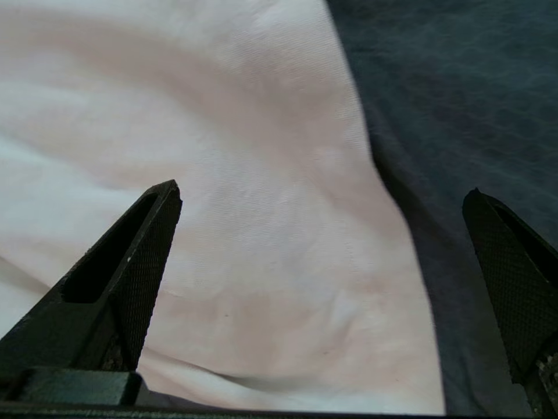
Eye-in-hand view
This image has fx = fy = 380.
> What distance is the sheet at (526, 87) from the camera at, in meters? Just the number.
0.127
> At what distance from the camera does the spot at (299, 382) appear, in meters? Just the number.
0.176
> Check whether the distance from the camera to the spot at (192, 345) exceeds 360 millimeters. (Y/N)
N
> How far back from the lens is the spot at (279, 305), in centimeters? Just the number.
16.6
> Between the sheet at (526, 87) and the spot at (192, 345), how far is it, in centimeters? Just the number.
18.3
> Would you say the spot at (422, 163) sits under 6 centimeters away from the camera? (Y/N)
N
